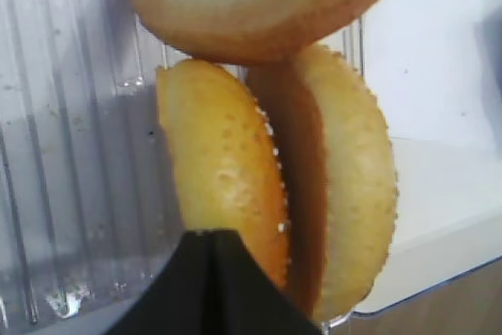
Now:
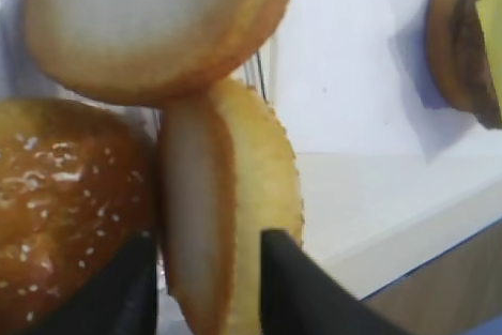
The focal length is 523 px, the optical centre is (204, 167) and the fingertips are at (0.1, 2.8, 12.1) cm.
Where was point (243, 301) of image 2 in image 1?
[337, 275]
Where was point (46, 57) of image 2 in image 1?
[150, 8]
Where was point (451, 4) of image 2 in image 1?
out of view
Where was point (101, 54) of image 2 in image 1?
[204, 3]
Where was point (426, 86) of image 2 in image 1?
out of view
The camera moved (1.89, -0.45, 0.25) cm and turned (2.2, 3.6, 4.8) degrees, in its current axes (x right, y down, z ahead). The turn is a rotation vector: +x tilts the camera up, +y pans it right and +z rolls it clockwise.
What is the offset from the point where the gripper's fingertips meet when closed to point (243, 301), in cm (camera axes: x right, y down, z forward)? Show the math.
Match in image 1: (337, 275)
Lens distortion: small
Corrected for the turn = (337, 275) rotated by (-2.2, -3.6, -4.8) degrees = (313, 284)
Parallax in x = 313 − 243 = 70 px
Pixels from centre = 313 − 204 = 109 px
Depth = (focal length × move right − pixels from centre × move ahead) ÷ parallax = (523 × 1.89 − 109 × 0.25) ÷ 70 = (988.47 − 27.25) ÷ 70 = 961.22 ÷ 70 = 13.7 cm
Right of the camera = (x − centre x) × depth ÷ focal length = (243 − 204) × 13.7 ÷ 523 = 1.0 cm
Down from the camera = (y − centre y) × depth ÷ focal length = (301 − 167) × 13.7 ÷ 523 = 3.5 cm
From the fingertips = (right, down, depth) − fingertips = (1.0, 3.5, 13.7) − (0.1, 2.8, 12.1) = (0.9, 0.7, 1.6) cm
Between the fingers? maybe
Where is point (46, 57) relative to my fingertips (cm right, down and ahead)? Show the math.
Match in image 1: (150, 8)
Lens distortion: small
Corrected for the turn = (150, 8) rotated by (-2.2, -3.6, -4.8) degrees = (105, 35)
Parallax in x = 105 − 46 = 59 px
Pixels from centre = 105 − 204 = -99 px
Depth = (focal length × move right − pixels from centre × move ahead) ÷ parallax = (523 × 1.89 − (-99) × 0.25) ÷ 59 = (988.47 − (-24.75)) ÷ 59 = 1013.22 ÷ 59 = 17.2 cm
Right of the camera = (x − centre x) × depth ÷ focal length = (46 − 204) × 17.2 ÷ 523 = -5.2 cm
Down from the camera = (y − centre y) × depth ÷ focal length = (57 − 167) × 17.2 ÷ 523 = -3.6 cm
From the fingertips = (right, down, depth) − fingertips = (-5.2, -3.6, 17.2) − (0.1, 2.8, 12.1) = (-5.3, -6.4, 5.1) cm
Between the fingers? no
